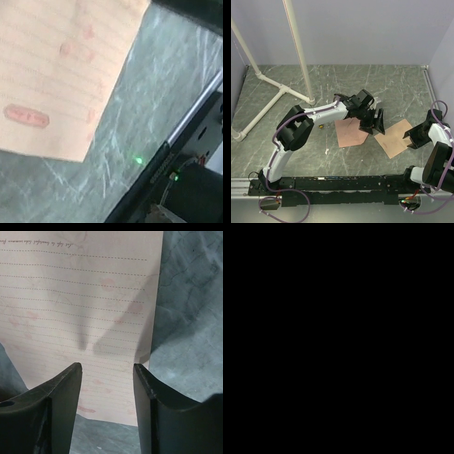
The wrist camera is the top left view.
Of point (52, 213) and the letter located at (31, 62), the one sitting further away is point (52, 213).
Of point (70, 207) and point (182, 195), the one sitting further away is point (182, 195).
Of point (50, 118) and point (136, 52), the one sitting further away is point (136, 52).
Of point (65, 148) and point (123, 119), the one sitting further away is point (123, 119).
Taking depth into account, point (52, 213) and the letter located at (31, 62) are 11.2 cm apart.
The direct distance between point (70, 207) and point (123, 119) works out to 7.4 cm.
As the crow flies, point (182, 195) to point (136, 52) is 13.7 cm.
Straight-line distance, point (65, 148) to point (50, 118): 3.0 cm.
